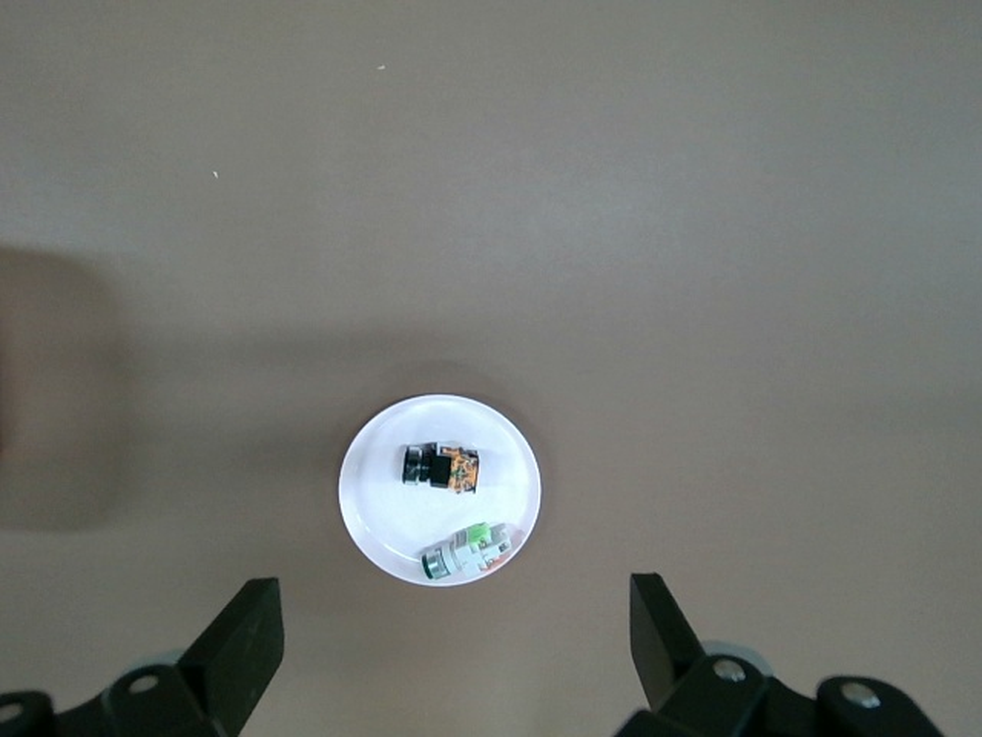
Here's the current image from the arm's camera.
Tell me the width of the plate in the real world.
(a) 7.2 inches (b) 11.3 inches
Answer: (a)
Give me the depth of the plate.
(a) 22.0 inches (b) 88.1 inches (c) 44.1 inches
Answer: (a)
